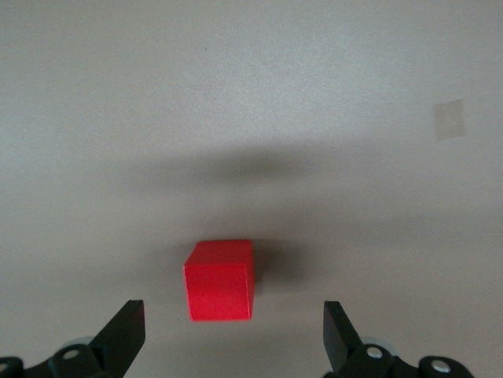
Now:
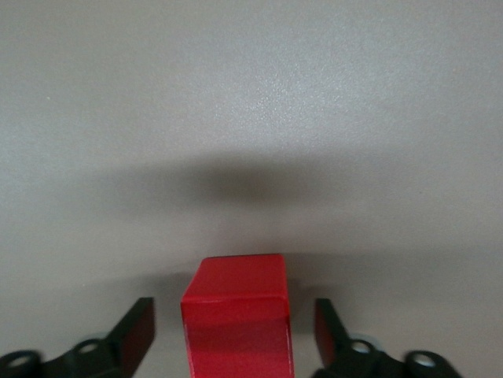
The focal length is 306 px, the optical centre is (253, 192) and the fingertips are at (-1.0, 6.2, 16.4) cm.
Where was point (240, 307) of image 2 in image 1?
[220, 270]
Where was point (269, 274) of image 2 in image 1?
[240, 251]
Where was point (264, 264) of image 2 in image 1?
[239, 245]
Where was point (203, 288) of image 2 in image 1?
[198, 258]
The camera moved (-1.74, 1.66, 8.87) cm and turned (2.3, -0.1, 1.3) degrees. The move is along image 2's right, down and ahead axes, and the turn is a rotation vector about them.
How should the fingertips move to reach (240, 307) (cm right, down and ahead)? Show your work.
In image 1: (220, 270)
Lens distortion: small
Corrected for the turn = (220, 270) rotated by (-2.3, 0.1, -1.3) degrees = (222, 284)
Disparity in y = 284 - 307 = -23 px
Pixels from centre = 284 - 192 = 92 px
Depth = (focal length * move down - pixels from centre * move ahead) / disparity = (306 * 1.66 - 92 * 8.87) / (-23) = (507.96 - 816.04) / (-23) = -308.08 / (-23) = 13.4 cm
Right of the camera = (x - centre x) * depth / focal length = (240 - 253) * 13.4 / 306 = -0.6 cm
Down from the camera = (y - centre y) * depth / focal length = (307 - 192) * 13.4 / 306 = 5.0 cm
Offset = (right, down, depth) - fingertips = (-0.6, 5.0, 13.4) - (-1.0, 6.2, 16.4) = (0.4, -1.2, -3.0) cm
Between the fingers? maybe
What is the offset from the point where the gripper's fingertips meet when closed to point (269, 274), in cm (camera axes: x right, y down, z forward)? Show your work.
In image 1: (240, 251)
Lens distortion: small
Corrected for the turn = (240, 251) rotated by (-2.3, 0.1, -1.3) degrees = (242, 264)
Disparity in x = 242 - 269 = -27 px
Pixels from centre = 242 - 253 = -11 px
Depth = (focal length * move right - pixels from centre * move ahead) / disparity = (306 * (-1.74) - (-11) * 8.87) / (-27) = (-532.44 - (-97.57)) / (-27) = -434.87 / (-27) = 16.1 cm
Right of the camera = (x - centre x) * depth / focal length = (269 - 253) * 16.1 / 306 = 0.8 cm
Down from the camera = (y - centre y) * depth / focal length = (274 - 192) * 16.1 / 306 = 4.3 cm
Offset = (right, down, depth) - fingertips = (0.8, 4.3, 16.1) - (-1.0, 6.2, 16.4) = (1.8, -1.9, -0.3) cm
Between the fingers? no
